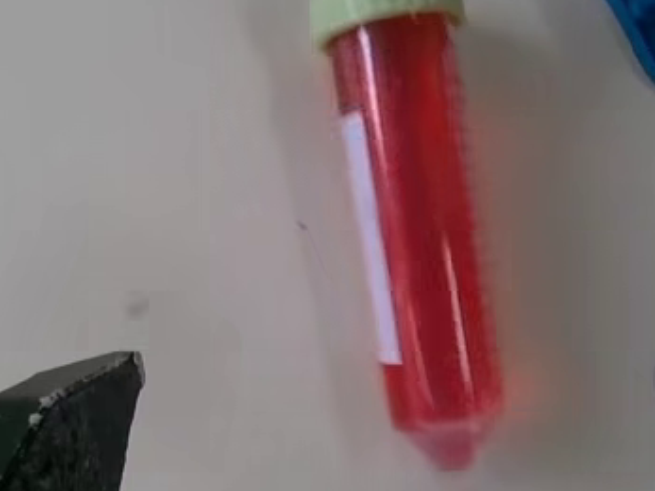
| viewer distance to the spot at pixel (310, 142) | 184 mm |
| pixel of the red tube | (414, 227) |
